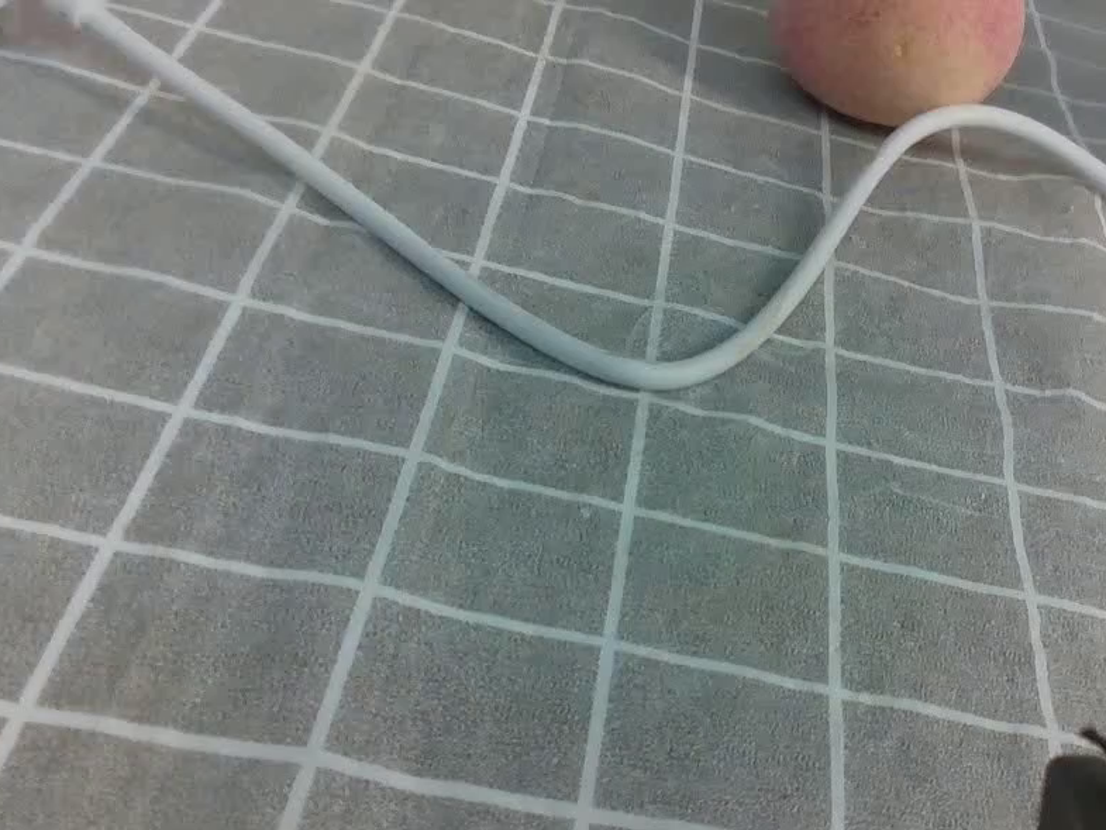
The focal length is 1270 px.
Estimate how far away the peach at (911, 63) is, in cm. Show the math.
Physical span ≈ 7.3 cm
Edge pixels: (781, 63), (1013, 63)
Span in the image = 1013 − 781 = 232 px
Distance = focal length × physical span ÷ span in the image = 1270 × 7.3 ÷ 232 = 40.0 cm
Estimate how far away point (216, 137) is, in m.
0.317
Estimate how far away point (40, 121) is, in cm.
29.9
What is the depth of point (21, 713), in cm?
19.9
